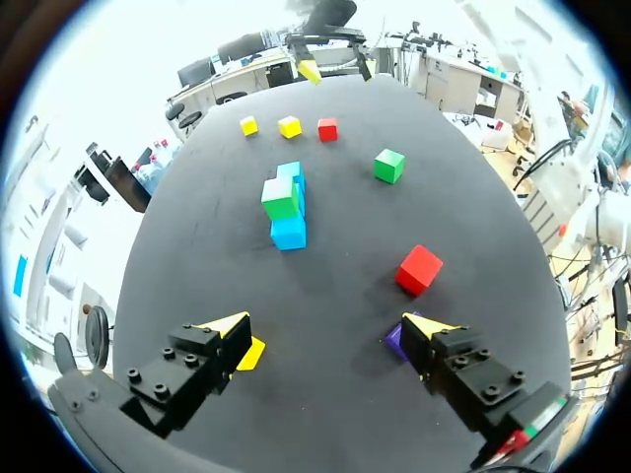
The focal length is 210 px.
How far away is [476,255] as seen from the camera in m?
0.19

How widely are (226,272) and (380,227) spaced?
0.18 metres

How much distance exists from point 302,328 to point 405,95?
59.5 cm

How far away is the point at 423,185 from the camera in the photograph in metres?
0.25

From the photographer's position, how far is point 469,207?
0.22 metres

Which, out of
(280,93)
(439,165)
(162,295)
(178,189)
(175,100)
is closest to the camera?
(162,295)

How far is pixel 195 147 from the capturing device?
41.9 centimetres

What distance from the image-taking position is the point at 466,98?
1.25m

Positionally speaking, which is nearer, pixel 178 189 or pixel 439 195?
pixel 439 195

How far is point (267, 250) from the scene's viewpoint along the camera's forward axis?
227 millimetres

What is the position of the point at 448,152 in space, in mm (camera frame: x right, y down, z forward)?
(211, -152, 287)

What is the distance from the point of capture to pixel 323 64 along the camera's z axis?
191.8cm

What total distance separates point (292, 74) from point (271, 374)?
255.6cm

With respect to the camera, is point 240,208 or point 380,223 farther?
point 240,208

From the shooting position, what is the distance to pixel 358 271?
20.1cm

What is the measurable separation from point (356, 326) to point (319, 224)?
120mm

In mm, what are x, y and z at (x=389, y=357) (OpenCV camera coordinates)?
(57, 102, 155)

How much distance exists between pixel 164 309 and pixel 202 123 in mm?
611

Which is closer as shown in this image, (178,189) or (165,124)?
(178,189)

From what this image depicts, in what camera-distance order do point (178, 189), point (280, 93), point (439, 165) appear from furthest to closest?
point (280, 93), point (178, 189), point (439, 165)

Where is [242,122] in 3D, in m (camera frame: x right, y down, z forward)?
(-0.177, -0.253, 0.366)

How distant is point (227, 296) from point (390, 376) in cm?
18.3

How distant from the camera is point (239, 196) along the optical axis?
28.2 cm
